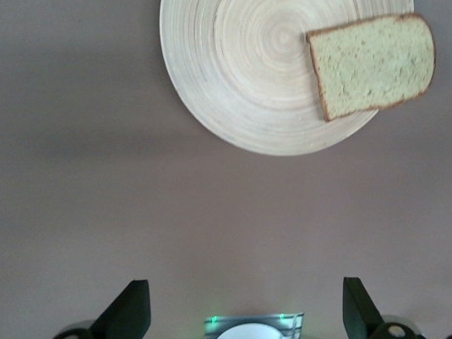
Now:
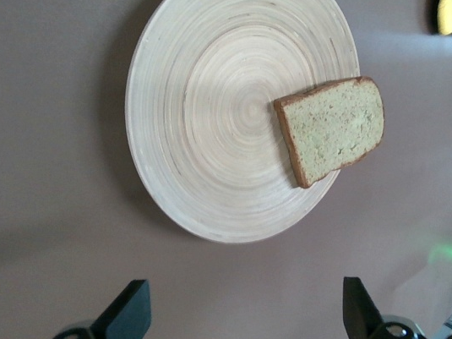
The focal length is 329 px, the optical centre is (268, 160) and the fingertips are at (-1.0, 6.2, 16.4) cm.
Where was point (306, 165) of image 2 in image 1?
[329, 98]
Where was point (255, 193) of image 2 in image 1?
[278, 114]
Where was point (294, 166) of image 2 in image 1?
[321, 99]
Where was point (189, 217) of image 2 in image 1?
[207, 115]
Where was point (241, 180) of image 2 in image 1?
[265, 99]
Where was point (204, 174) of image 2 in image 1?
[229, 86]
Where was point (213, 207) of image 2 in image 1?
[232, 114]
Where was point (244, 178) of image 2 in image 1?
[269, 99]
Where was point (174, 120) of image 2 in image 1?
[204, 36]
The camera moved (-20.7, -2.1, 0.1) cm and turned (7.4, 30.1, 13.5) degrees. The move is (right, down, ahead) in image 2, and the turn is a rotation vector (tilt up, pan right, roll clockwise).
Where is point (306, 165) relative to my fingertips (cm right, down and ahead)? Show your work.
Match in image 1: (329, 98)
Lens distortion: small
With the camera's turn undone = (329, 98) rotated by (-7.4, -30.1, -13.5) degrees = (141, 148)
Disparity in x = 141 - 306 = -165 px
Pixels from centre = 141 - 268 = -127 px
Depth = (focal length · move right - pixels from centre · move ahead) / disparity = (329 · (-20.7) - (-127) · 0.1) / (-165) = (-6810.3 - (-12.7)) / (-165) = -6797.6 / (-165) = 41.2 cm
Right of the camera = (x - centre x) · depth / focal length = (306 - 268) · 41.2 / 329 = 4.8 cm
Down from the camera = (y - centre y) · depth / focal length = (165 - 160) · 41.2 / 329 = 0.6 cm
Offset = (right, down, depth) - fingertips = (4.8, 0.6, 41.2) - (-1.0, 6.2, 16.4) = (5.8, -5.6, 24.8) cm
Would closing now pinch that exact spot? no
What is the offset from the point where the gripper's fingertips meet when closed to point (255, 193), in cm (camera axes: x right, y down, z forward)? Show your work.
Match in image 1: (278, 114)
Lens distortion: small
With the camera's turn undone = (278, 114) rotated by (-7.4, -30.1, -13.5) degrees = (85, 175)
Disparity in x = 85 - 255 = -170 px
Pixels from centre = 85 - 268 = -183 px
Depth = (focal length · move right - pixels from centre · move ahead) / disparity = (329 · (-20.7) - (-183) · 0.1) / (-170) = (-6810.3 - (-18.3)) / (-170) = -6792 / (-170) = 40.0 cm
Right of the camera = (x - centre x) · depth / focal length = (255 - 268) · 40.0 / 329 = -1.6 cm
Down from the camera = (y - centre y) · depth / focal length = (193 - 160) · 40.0 / 329 = 4.0 cm
Offset = (right, down, depth) - fingertips = (-1.6, 4.0, 40.0) - (-1.0, 6.2, 16.4) = (-0.6, -2.2, 23.6) cm
Would closing now pinch that exact spot? no
